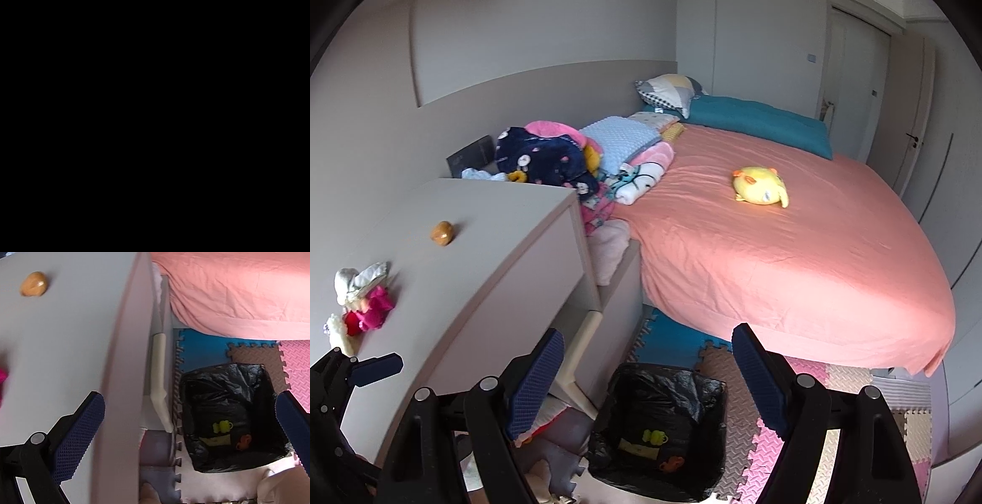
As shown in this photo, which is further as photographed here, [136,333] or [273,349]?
[273,349]

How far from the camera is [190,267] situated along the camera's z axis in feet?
2.241

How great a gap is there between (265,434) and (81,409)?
0.784 m

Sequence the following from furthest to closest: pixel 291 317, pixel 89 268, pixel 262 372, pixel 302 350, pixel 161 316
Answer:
1. pixel 302 350
2. pixel 291 317
3. pixel 262 372
4. pixel 161 316
5. pixel 89 268

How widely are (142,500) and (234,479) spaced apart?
1.257 ft

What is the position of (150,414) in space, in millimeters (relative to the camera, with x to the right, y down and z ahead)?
(-16, 117, 670)

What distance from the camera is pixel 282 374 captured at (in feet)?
2.947

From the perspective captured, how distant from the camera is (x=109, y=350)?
196 millimetres

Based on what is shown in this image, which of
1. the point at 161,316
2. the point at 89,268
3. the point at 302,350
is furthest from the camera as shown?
the point at 302,350

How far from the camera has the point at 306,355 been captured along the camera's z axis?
35.92 inches

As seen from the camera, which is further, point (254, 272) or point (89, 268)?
point (254, 272)

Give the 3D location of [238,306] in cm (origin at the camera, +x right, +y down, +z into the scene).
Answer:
(34.4, -29.2, 78.0)

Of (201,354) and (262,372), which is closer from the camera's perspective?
(262,372)

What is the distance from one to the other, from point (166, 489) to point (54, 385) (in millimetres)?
769

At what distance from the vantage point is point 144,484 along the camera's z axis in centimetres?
80.9

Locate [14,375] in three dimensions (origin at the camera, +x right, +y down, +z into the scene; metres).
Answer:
(-0.159, 0.005, 0.197)

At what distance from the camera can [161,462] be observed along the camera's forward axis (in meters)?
0.846

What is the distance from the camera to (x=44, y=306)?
0.783 ft

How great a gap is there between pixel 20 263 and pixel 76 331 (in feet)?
0.971

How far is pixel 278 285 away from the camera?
0.659 meters

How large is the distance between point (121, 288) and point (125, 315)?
0.110ft

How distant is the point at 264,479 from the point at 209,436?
290 millimetres

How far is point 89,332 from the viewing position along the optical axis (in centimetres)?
20.8
